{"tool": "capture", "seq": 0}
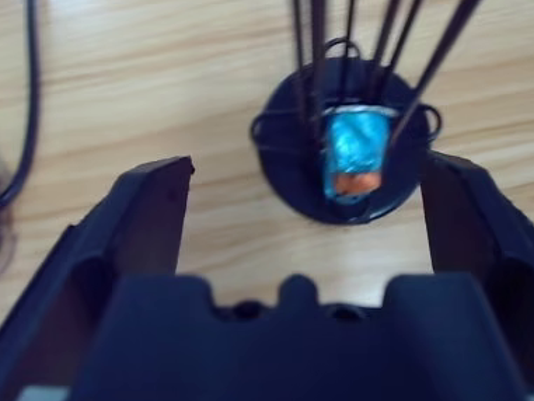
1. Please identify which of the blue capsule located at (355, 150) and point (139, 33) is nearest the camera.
The blue capsule located at (355, 150).
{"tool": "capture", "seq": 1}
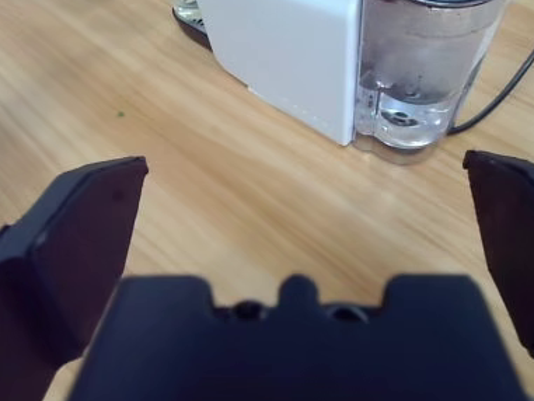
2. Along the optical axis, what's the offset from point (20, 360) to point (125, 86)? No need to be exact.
37 centimeters.
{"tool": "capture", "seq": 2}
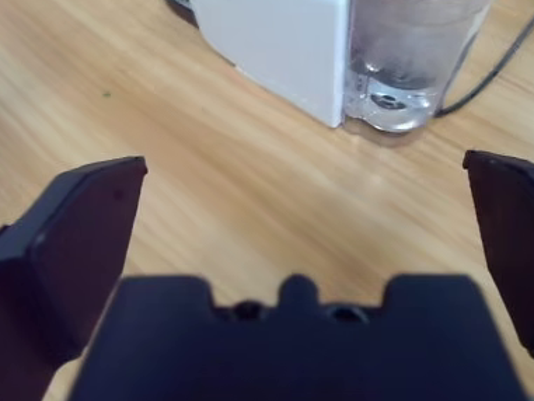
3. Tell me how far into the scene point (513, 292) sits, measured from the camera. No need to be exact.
9 centimeters.
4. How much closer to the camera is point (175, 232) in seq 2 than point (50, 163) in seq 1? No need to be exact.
6 centimeters.
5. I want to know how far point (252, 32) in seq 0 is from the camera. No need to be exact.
29 centimeters.
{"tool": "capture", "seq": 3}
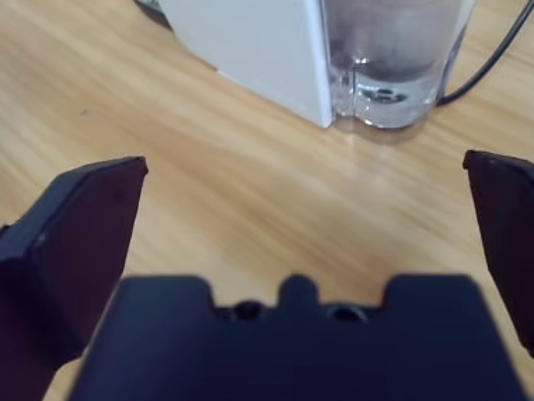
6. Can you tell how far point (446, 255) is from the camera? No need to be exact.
29 centimeters.
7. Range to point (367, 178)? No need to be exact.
32 centimeters.
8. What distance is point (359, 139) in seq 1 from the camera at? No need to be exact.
36 centimeters.
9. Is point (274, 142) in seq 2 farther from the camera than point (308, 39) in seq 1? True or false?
True.
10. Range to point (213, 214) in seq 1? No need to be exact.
36 centimeters.
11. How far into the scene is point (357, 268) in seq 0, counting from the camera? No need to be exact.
25 centimeters.
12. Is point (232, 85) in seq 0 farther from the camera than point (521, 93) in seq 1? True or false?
False.
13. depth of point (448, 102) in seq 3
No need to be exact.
33 centimeters.
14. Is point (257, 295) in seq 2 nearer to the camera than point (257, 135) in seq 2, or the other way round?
Point (257, 295) in seq 2.
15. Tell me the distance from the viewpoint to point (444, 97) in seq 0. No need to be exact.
26 centimeters.
